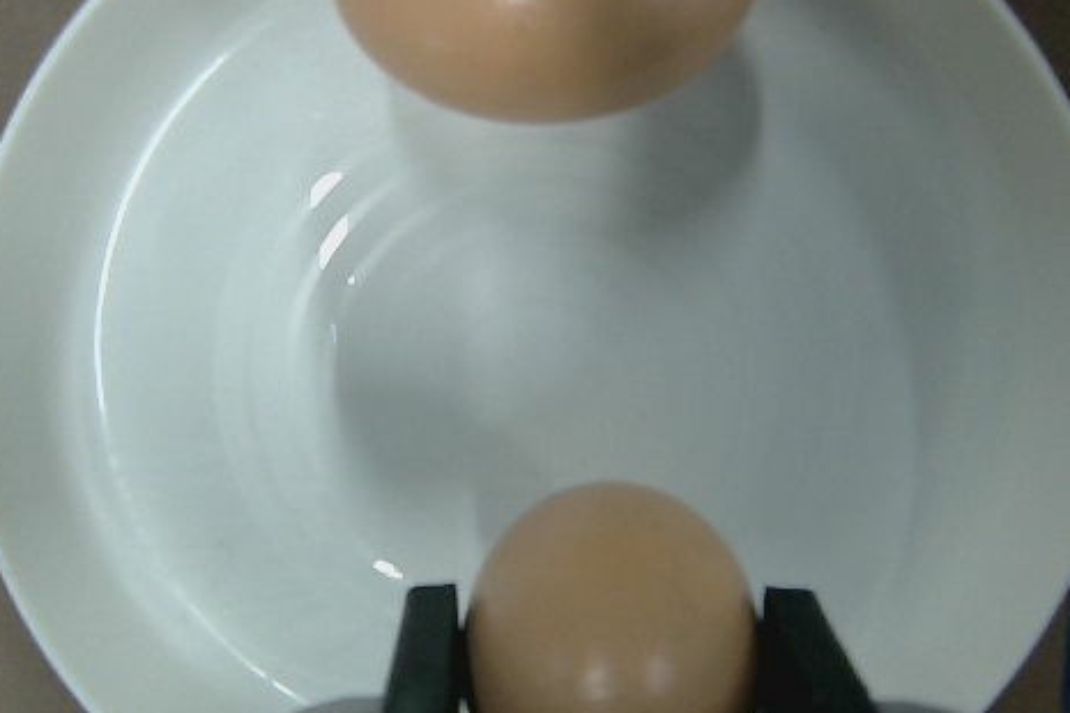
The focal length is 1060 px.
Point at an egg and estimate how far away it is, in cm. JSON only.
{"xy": [608, 626], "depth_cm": 12.9}
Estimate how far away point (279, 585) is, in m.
0.19
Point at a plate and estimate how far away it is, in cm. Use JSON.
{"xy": [297, 318], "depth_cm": 18.1}
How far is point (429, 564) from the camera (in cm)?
19.2
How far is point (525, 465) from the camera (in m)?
0.19
